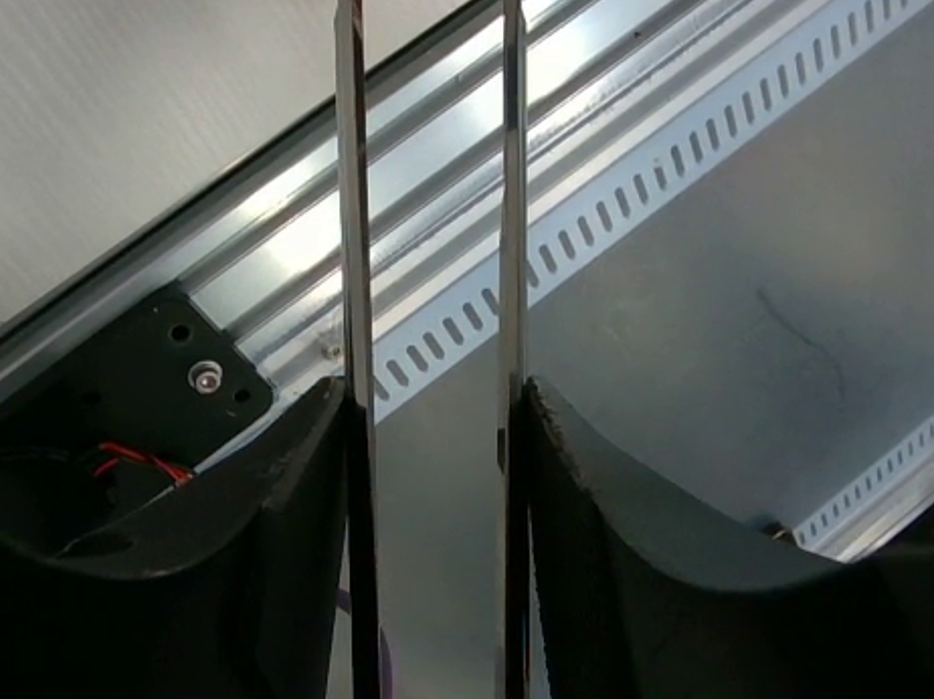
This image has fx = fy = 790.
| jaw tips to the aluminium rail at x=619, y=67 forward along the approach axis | 0.207 m. |
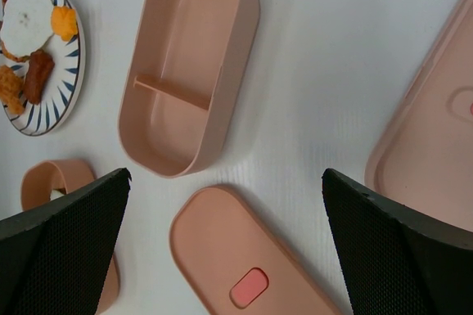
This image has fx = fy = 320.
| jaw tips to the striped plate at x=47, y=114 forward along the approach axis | 0.212 m. |
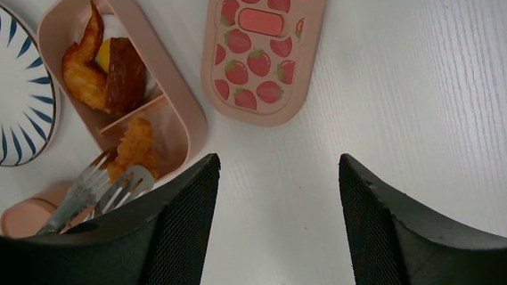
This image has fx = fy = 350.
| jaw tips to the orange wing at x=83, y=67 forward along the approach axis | 0.171 m. |
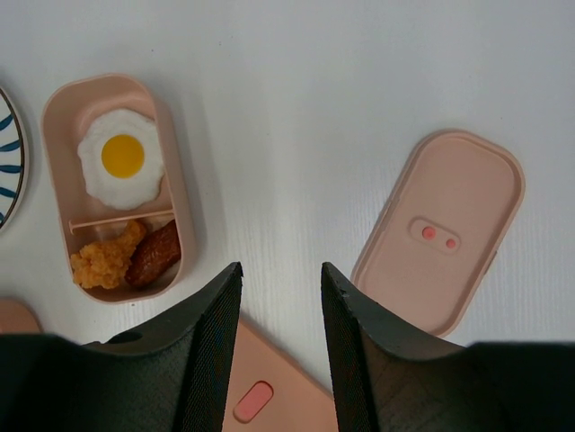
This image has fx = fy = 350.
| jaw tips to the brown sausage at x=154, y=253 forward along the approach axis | 0.095 m. |
